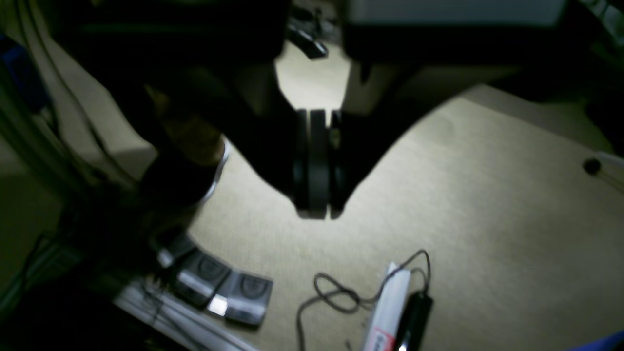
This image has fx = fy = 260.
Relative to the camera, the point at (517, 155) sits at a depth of one hundred twelve centimetres.
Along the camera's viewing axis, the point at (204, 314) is sixty-two centimetres out.
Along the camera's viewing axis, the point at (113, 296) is sixty centimetres out.
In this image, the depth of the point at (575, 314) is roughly seventy-six centimetres.
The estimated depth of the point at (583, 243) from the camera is ninety-two centimetres.
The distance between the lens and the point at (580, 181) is one hundred ten centimetres.
